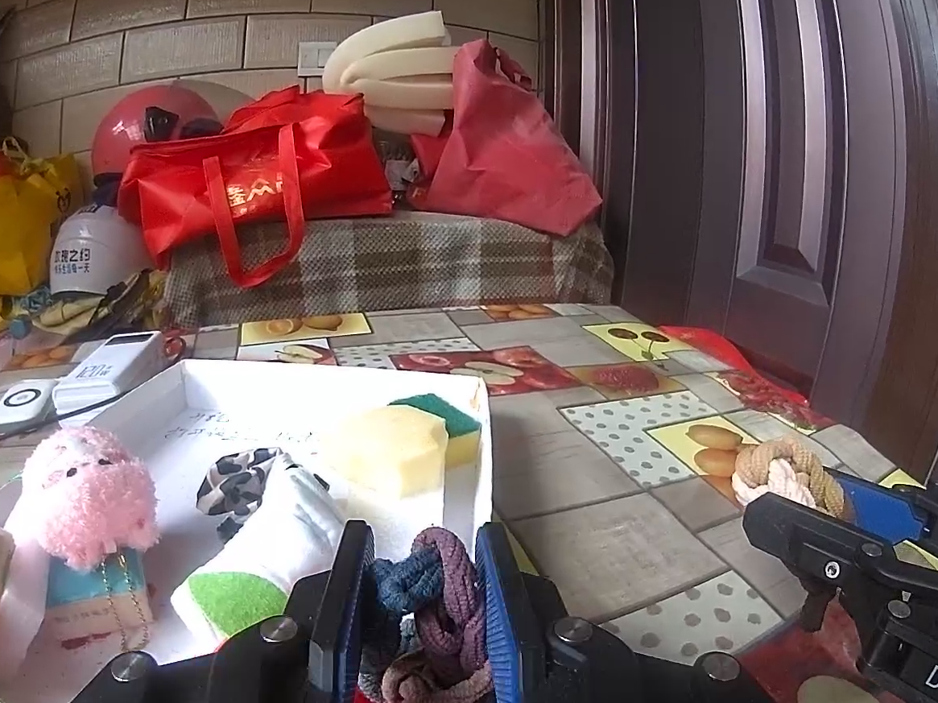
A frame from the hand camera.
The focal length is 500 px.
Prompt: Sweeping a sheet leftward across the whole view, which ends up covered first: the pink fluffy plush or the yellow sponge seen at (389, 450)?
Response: the yellow sponge

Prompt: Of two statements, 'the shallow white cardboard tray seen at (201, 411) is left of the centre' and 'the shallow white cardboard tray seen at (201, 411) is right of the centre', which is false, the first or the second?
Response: the second

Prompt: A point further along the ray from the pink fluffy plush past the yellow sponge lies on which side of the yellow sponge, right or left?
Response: right

